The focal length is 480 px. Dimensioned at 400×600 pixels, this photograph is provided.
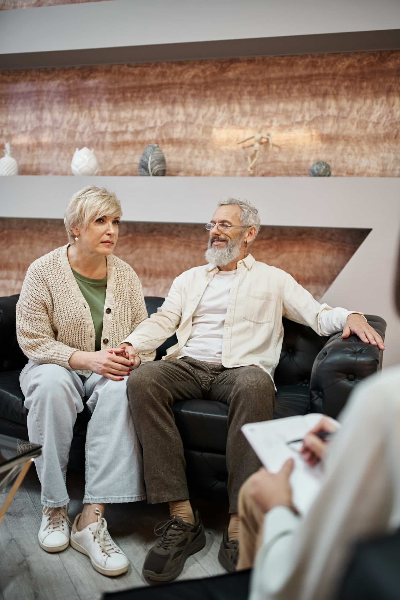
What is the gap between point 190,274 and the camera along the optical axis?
247 centimetres

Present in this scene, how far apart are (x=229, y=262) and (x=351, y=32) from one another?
1535mm

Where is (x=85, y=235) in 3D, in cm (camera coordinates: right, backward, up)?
(-51, -213, 28)

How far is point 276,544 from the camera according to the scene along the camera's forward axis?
27.6 inches

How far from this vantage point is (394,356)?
2906 mm

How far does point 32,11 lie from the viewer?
10.7 ft

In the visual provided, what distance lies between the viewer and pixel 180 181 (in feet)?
10.1

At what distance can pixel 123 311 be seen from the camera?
2211 millimetres

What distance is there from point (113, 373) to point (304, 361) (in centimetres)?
98

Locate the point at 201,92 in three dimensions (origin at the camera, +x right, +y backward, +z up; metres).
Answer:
(0.01, -3.26, 1.40)

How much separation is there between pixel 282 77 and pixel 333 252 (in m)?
1.18

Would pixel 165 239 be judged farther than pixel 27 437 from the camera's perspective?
Yes

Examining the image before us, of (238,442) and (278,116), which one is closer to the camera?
(238,442)

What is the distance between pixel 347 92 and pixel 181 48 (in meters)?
1.09

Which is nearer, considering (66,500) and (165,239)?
(66,500)

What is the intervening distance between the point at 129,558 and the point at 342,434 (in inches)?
53.9

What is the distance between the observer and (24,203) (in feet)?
11.0

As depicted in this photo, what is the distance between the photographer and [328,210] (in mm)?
2861

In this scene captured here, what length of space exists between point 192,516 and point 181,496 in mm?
84

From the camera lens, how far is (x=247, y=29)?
2885 mm

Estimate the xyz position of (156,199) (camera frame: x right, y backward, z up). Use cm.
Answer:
(-28, -312, 65)

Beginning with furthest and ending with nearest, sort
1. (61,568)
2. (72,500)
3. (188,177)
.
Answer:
1. (188,177)
2. (72,500)
3. (61,568)

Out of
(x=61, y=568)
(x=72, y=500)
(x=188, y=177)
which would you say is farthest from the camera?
(x=188, y=177)
